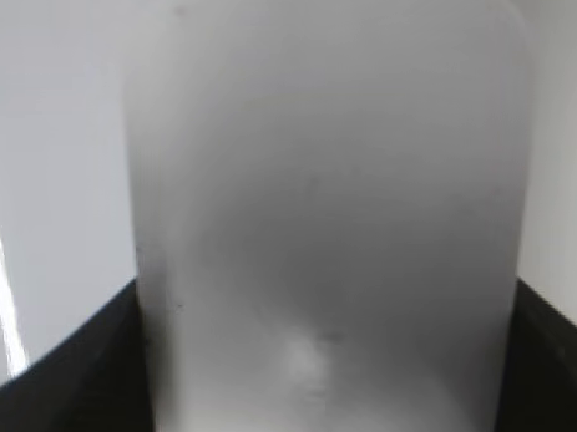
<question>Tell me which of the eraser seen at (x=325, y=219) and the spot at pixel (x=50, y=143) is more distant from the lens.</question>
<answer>the spot at pixel (x=50, y=143)</answer>
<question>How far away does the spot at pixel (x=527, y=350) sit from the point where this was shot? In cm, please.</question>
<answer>9.0cm</answer>
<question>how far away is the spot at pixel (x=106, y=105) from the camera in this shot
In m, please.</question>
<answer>0.225m</answer>
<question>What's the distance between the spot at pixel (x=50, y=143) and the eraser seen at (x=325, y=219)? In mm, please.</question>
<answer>162mm</answer>
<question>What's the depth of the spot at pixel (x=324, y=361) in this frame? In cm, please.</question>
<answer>11.0cm</answer>
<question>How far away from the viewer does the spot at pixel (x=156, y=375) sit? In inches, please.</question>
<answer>4.3in</answer>
